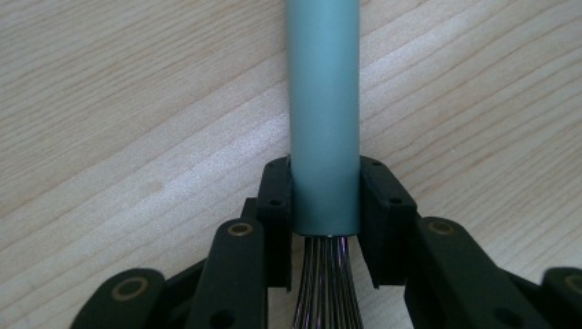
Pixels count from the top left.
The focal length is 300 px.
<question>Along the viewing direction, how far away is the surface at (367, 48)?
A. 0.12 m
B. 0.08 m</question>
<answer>A</answer>
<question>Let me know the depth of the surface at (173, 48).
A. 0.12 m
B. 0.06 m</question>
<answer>A</answer>
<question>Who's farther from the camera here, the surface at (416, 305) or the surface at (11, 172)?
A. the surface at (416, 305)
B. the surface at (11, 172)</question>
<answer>B</answer>
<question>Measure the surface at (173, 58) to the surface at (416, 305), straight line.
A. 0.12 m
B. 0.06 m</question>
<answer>A</answer>
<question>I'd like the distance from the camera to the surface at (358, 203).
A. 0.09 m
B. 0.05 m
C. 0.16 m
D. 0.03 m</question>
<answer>A</answer>
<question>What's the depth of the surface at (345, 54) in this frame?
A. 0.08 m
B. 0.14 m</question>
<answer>A</answer>
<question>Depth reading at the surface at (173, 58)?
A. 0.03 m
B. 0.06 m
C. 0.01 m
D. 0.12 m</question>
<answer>D</answer>
